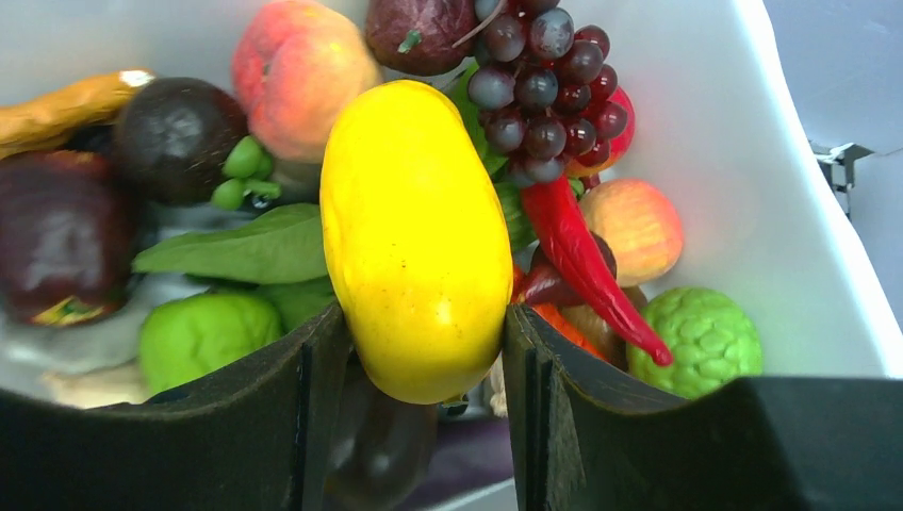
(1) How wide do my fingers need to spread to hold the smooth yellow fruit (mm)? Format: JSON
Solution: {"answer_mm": 57}
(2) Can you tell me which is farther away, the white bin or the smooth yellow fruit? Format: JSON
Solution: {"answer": "white bin"}
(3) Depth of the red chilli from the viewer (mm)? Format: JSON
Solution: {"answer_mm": 241}
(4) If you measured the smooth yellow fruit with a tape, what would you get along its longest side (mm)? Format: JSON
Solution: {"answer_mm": 102}
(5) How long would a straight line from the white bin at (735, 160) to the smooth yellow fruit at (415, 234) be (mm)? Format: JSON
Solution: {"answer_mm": 221}
